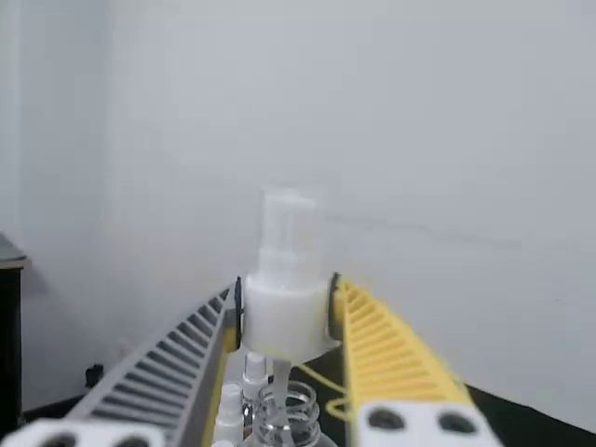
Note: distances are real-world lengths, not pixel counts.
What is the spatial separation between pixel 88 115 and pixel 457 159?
1095 mm

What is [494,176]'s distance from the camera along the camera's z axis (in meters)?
0.620

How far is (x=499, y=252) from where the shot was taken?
0.629m

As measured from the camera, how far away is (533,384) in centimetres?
62.4

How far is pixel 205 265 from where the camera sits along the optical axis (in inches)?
42.50

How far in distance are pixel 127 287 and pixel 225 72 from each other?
0.765 meters

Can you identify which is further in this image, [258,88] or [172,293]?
[172,293]

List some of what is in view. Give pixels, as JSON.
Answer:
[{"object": "clear bottle", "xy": [284, 413]}]

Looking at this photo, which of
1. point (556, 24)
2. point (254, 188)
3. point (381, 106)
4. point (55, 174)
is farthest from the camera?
point (55, 174)

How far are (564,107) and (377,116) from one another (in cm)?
26.9

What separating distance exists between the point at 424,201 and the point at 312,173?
0.226 meters

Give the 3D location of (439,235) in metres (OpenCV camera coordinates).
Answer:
(0.243, 0.027, 0.683)

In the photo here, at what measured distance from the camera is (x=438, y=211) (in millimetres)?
679

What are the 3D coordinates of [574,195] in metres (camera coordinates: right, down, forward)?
(0.378, -0.031, 0.563)

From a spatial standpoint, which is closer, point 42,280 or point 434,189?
point 434,189

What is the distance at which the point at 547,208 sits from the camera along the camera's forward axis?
0.584m

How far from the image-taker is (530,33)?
56.8 centimetres

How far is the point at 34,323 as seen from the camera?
1491 millimetres
